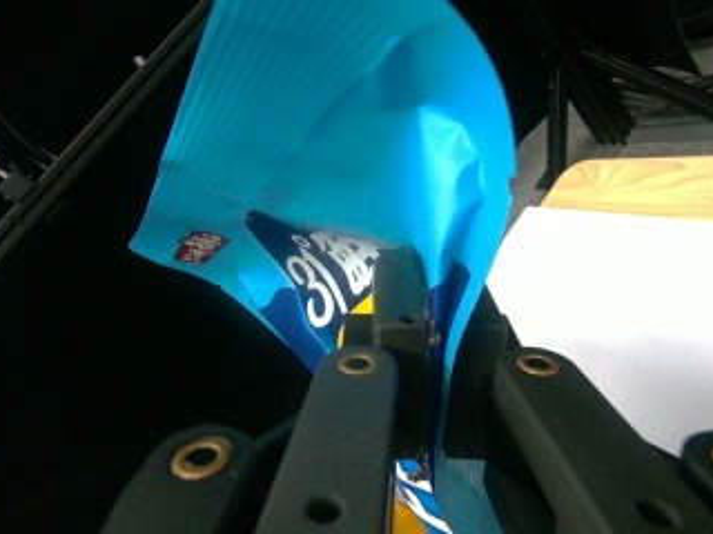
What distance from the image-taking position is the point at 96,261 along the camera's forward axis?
0.876m

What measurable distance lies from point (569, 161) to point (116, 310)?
1302 mm

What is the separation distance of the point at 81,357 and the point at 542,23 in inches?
49.22

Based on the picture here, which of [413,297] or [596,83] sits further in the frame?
[596,83]

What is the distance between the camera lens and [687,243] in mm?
319

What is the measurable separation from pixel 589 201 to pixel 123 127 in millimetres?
776

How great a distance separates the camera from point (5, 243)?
800 mm

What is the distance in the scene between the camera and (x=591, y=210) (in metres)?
0.427

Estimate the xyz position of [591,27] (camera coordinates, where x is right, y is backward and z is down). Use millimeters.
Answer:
(613, -1235, -625)

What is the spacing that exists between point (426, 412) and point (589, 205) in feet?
1.352

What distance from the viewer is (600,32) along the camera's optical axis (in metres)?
1.238

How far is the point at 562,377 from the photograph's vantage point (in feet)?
0.226

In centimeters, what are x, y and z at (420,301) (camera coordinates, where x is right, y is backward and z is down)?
(1.2, -8.9, 0.6)

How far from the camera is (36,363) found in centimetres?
86.4

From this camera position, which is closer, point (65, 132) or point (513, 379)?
point (513, 379)

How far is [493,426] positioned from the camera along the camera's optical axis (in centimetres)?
7.4

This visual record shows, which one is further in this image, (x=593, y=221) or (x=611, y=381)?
(x=593, y=221)
